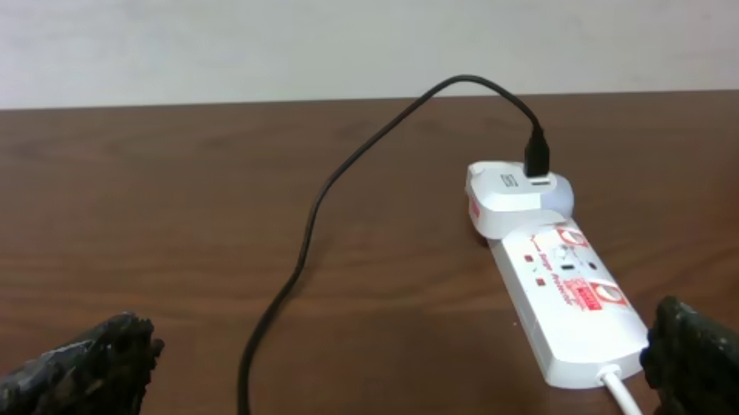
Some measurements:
With respect to the gripper tips, the lateral displacement of the socket at (568, 303) is 107 mm to the right.
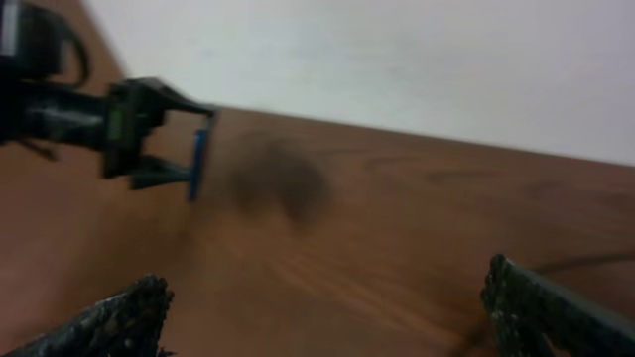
With respect to the gripper tips, the lateral displacement of the phone at (199, 160) is 110 mm to the left.
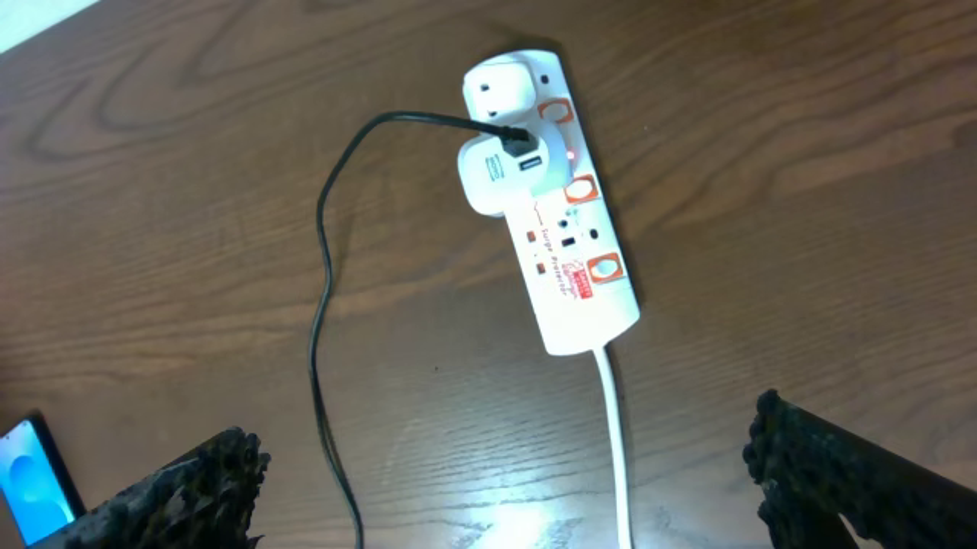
With respect to the gripper tips, the lateral displacement of the white adapter at (492, 173) is 4 mm to the right.
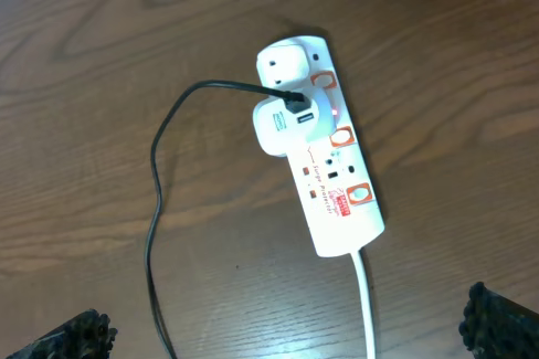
With respect to the gripper tips, the lateral displacement of the socket at (319, 156) is 42 mm to the right.
